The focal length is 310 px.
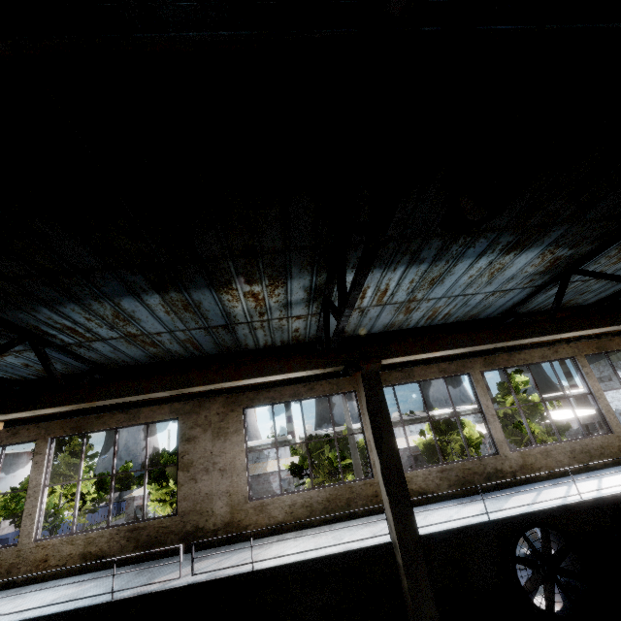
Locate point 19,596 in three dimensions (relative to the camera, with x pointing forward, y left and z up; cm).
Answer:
(721, 675, -663)

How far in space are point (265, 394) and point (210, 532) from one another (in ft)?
12.9

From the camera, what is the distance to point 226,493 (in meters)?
8.95

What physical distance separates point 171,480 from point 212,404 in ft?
50.1

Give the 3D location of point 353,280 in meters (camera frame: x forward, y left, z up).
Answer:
(4.75, -0.66, 0.45)

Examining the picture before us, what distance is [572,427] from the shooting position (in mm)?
31281

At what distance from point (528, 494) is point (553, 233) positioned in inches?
270

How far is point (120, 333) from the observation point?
8023mm

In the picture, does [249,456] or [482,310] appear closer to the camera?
[482,310]

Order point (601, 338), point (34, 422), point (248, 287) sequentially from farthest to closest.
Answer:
point (601, 338)
point (34, 422)
point (248, 287)

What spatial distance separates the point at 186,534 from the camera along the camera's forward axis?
8.52 meters

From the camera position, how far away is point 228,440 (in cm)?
952

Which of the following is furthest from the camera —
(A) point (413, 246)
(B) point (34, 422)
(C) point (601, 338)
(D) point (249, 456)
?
(D) point (249, 456)

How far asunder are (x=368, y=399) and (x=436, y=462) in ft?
70.1

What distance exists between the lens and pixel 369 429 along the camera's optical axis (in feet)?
23.9

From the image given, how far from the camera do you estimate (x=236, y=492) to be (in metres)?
8.98

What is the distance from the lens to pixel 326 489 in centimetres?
912

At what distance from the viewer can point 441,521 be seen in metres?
7.36

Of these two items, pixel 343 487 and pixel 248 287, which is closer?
pixel 248 287

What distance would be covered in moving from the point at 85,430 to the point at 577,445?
15451 millimetres

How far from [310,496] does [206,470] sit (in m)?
3.14

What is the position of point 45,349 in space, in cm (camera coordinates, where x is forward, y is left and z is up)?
(819, 700, -104)

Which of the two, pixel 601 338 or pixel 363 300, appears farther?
pixel 601 338
